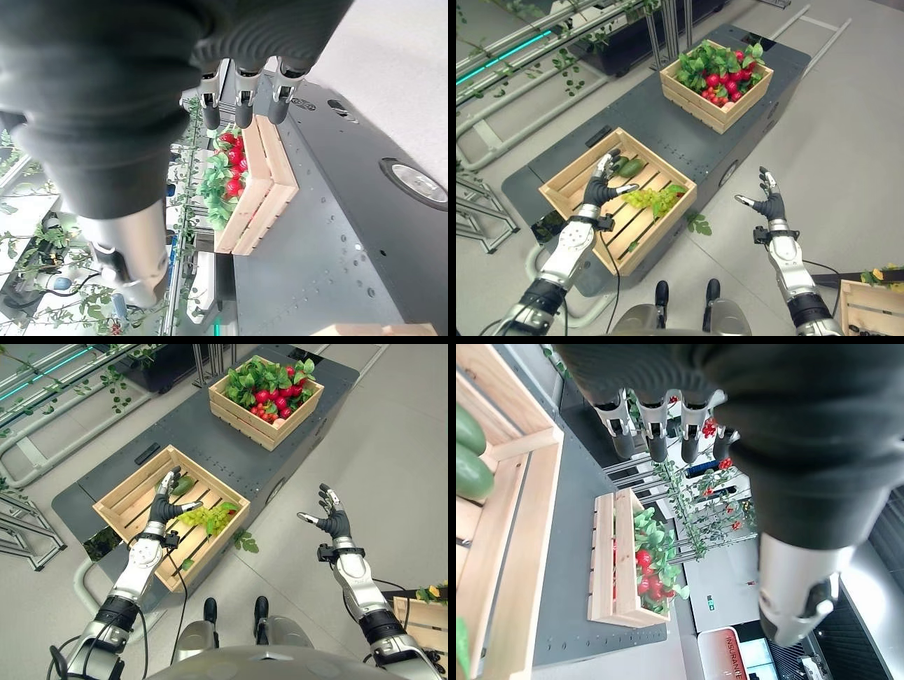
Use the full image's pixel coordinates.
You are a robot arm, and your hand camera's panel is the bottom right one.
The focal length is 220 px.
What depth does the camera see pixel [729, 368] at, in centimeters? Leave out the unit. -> 6
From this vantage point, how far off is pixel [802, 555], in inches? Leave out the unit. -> 3
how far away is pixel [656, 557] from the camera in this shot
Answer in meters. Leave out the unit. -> 0.88
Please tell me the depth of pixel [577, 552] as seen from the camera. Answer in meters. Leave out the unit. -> 0.63
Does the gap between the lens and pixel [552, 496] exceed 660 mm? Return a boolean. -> False
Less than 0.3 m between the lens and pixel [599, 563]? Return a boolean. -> False
